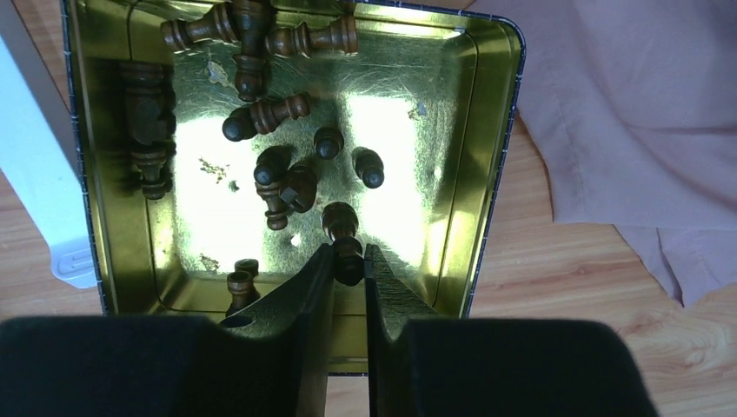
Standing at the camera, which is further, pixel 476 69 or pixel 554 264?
pixel 554 264

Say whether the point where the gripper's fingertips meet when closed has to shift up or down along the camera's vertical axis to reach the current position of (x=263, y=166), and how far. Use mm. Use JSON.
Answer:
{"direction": "up", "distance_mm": 38}

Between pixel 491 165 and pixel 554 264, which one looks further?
pixel 554 264

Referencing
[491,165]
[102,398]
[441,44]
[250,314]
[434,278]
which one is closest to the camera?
[102,398]

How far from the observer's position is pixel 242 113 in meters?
0.17

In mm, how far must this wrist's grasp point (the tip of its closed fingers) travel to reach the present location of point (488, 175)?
72

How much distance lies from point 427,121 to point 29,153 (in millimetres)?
191

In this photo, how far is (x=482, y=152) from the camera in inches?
6.88

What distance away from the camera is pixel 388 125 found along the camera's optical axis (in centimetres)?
19.8

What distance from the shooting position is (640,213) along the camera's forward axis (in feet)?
0.66

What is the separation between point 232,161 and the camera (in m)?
0.20

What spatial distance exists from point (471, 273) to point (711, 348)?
0.24 metres

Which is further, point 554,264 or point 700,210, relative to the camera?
point 554,264

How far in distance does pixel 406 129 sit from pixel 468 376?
17.8 centimetres

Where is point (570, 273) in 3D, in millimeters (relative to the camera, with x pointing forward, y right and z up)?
(243, 134, -44)

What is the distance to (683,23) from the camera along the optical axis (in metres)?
0.17

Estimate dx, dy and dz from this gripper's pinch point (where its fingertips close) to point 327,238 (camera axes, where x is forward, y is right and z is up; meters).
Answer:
(0.070, -0.016, 0.001)

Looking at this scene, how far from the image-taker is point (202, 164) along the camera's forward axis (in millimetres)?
197

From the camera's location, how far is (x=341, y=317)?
0.23 metres

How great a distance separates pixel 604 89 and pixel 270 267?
0.651 feet

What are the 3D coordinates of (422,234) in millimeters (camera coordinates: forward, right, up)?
(222, 34, -16)

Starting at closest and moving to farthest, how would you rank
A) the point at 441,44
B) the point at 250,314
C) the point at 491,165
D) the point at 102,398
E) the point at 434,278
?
the point at 102,398, the point at 250,314, the point at 491,165, the point at 441,44, the point at 434,278

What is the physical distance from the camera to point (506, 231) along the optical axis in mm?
229

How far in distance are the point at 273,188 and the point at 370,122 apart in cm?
6.1

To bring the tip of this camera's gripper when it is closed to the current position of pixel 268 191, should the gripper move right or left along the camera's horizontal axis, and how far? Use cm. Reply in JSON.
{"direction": "left", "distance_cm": 4.3}

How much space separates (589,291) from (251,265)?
0.22 m

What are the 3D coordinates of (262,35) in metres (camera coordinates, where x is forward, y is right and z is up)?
(0.168, -0.046, 0.077)
